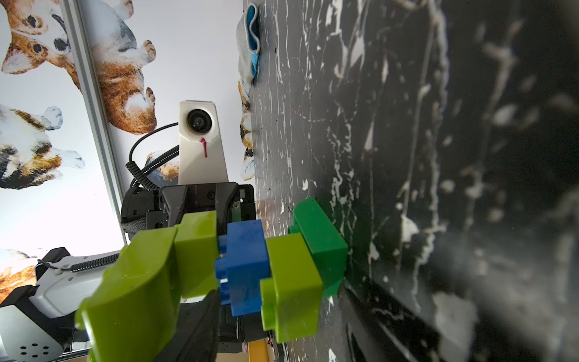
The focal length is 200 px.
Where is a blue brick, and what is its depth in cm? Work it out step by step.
Location: (244, 264)
Edge pixels: (215, 272), (269, 264)
Size in the image = sqrt((269 - 215)^2 + (272 - 264)^2) = 55 px
Actual size: about 2.3 cm
Distance = focal length * actual size / size in the image = 200 * 2.3 / 55 = 8.4 cm
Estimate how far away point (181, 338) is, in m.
0.07
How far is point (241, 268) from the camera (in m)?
0.08
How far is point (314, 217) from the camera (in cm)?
11.1
